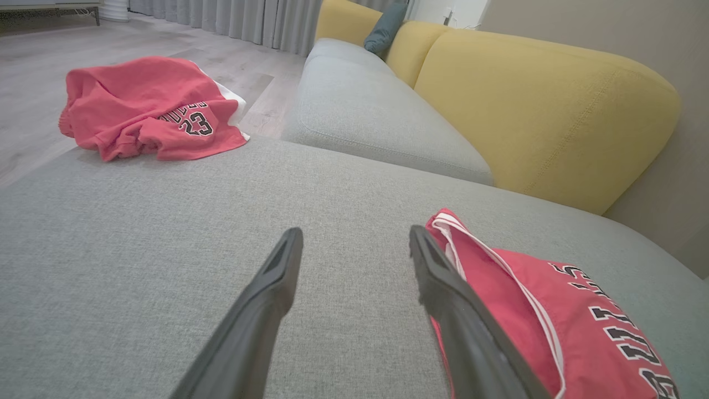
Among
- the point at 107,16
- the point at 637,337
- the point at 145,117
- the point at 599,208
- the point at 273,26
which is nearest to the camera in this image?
the point at 637,337

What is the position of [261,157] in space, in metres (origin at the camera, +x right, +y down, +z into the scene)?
(-0.125, -0.073, 0.365)

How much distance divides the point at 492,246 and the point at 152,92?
1.505 feet

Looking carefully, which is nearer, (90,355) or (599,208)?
(90,355)

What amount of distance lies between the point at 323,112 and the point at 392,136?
0.598ft

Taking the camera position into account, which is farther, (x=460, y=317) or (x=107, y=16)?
(x=107, y=16)

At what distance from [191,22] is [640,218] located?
164.00 inches

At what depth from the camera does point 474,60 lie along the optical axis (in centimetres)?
100.8

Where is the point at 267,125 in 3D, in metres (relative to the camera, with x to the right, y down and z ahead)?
(-0.446, -0.442, 1.382)

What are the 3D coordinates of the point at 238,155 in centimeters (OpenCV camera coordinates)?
(-15.3, -7.4, 35.5)

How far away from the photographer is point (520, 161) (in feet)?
2.318

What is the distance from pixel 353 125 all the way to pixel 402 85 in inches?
31.41

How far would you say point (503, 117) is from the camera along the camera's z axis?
31.29 inches

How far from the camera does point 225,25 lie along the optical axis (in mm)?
3087

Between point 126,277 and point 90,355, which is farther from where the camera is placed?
point 126,277

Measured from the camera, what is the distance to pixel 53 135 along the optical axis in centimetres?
85.1

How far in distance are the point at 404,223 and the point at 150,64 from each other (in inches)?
14.53

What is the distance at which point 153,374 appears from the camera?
14.8 cm

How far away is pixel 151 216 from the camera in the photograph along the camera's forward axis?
23.3 centimetres

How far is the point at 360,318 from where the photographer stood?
207mm

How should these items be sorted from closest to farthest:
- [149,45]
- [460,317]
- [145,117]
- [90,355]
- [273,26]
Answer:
[460,317] < [90,355] < [145,117] < [149,45] < [273,26]

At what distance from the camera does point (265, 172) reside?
33.3cm

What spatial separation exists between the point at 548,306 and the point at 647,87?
2.235 feet
